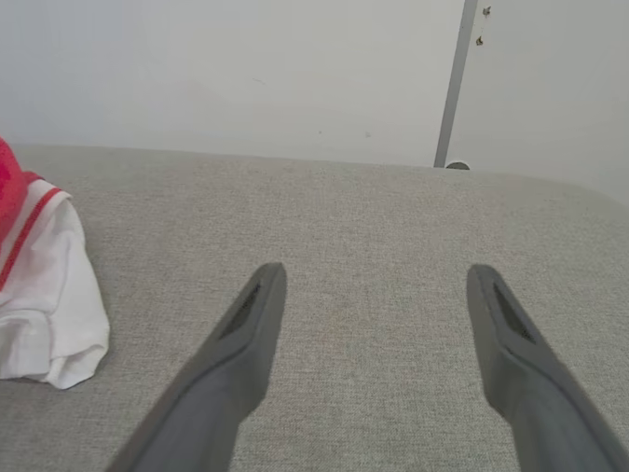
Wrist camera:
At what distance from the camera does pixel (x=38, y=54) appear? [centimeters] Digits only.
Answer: 56.0
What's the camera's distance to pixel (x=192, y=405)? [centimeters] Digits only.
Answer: 7.7
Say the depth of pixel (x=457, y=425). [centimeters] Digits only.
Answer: 20.9
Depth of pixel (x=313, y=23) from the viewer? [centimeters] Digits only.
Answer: 53.0
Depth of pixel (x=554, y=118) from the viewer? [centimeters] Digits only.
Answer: 62.8
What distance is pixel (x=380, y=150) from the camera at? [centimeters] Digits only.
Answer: 62.6
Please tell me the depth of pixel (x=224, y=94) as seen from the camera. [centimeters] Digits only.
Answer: 58.6
